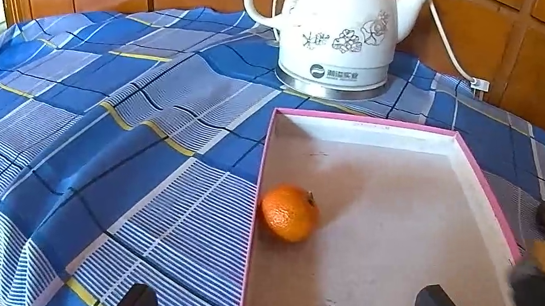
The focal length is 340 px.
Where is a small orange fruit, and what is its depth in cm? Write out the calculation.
Pixel: (289, 211)
Edges: (278, 185), (302, 240)
Apparent span = √((302 − 278)² + (240 − 185)²) = 60 px
Physical span ≈ 3.8 cm
Distance = focal length × physical span / apparent span = 340 × 3.8 / 60 = 21.5 cm
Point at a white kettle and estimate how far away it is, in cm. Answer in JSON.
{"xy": [341, 23], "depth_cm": 33.5}
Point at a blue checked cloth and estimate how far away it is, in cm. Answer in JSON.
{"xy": [107, 183], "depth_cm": 24.1}
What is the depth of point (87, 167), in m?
0.242
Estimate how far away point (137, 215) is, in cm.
23.9
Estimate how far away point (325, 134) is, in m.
0.319
